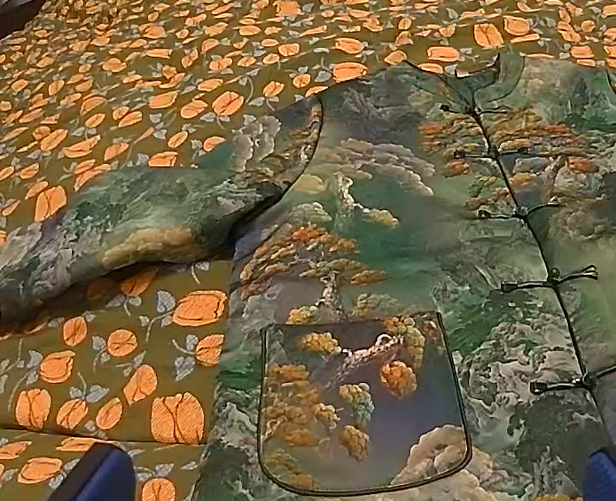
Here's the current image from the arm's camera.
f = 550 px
[request] Which has the larger distance to the camera, point column 259, row 147 or point column 145, row 398?
[1] point column 259, row 147
[2] point column 145, row 398
[reply] [1]
[request] Which one is more distant from the lens: point column 89, row 300 or point column 68, row 116?
[1] point column 68, row 116
[2] point column 89, row 300
[reply] [1]
[request] How much is the distance from point column 89, row 300 to point column 259, row 147?
[1] 41.4 cm
[2] 8.8 cm
[3] 14.7 cm
[4] 24.7 cm
[reply] [4]
[request] Determine whether point column 461, row 301 or point column 449, row 192 is closer to the camera.
[1] point column 461, row 301
[2] point column 449, row 192
[reply] [1]
